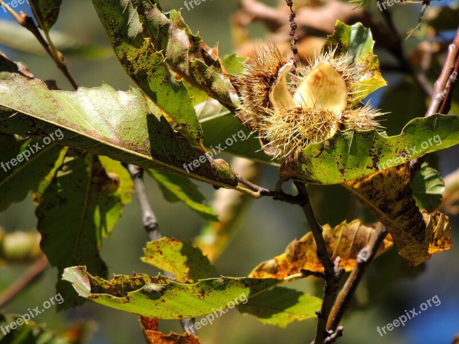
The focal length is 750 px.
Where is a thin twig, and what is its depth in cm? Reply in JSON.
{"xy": [151, 224], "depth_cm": 48.6}
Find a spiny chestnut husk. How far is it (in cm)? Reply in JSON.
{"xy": [300, 101], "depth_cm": 38.5}
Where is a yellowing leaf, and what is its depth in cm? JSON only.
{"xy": [307, 249], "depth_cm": 44.3}
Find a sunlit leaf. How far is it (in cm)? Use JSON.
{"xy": [166, 292], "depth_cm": 37.6}
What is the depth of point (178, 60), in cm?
40.3
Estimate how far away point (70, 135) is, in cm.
36.4
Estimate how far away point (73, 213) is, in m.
0.496
